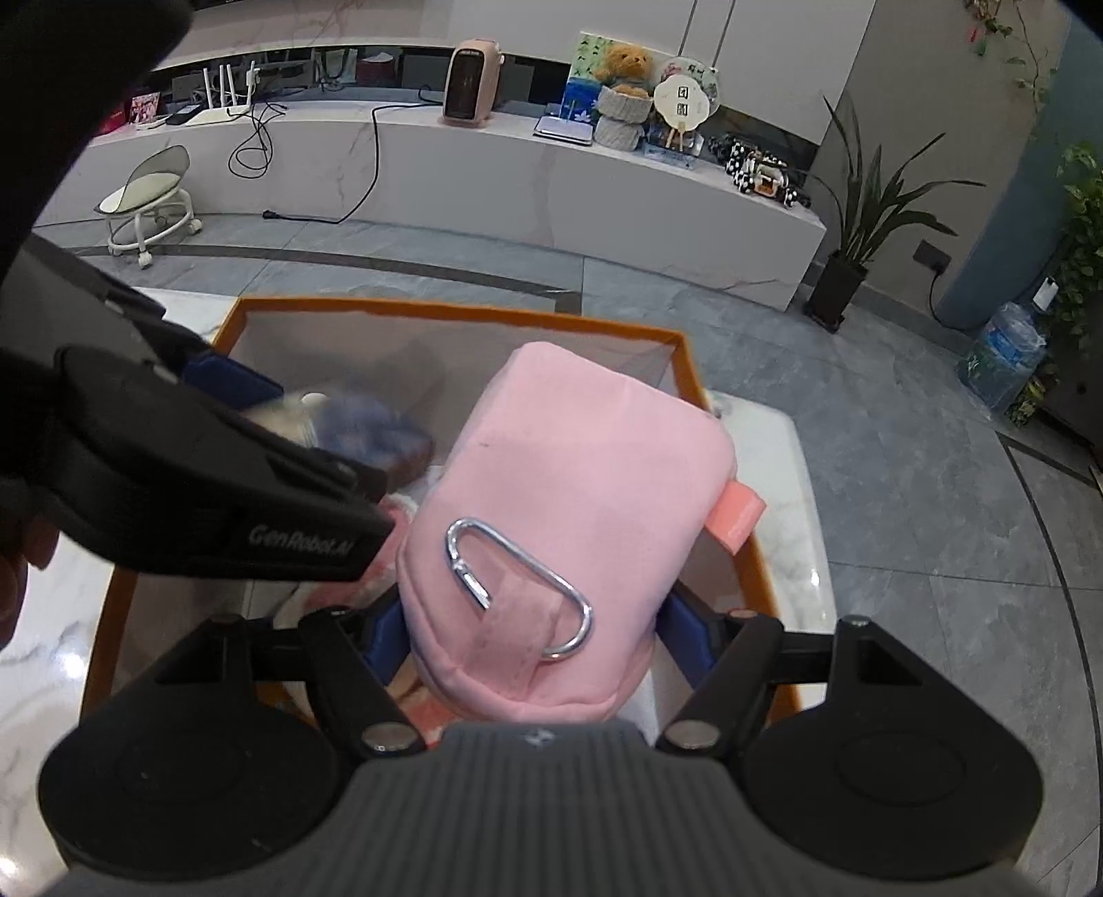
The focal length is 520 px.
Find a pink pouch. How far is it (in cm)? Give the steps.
Location: (571, 511)
Edge pixels: (430, 490), (662, 601)
Span in pixels = √((662 - 430)² + (601 - 490)²) = 257 px
Physical span ≈ 6.5 cm
Distance from the camera = focal length · physical span / span in pixels = 520 · 6.5 / 257 = 13.2 cm
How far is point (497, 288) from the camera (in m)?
1.159
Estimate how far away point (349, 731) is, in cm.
5.7
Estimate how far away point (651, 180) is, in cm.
114.5
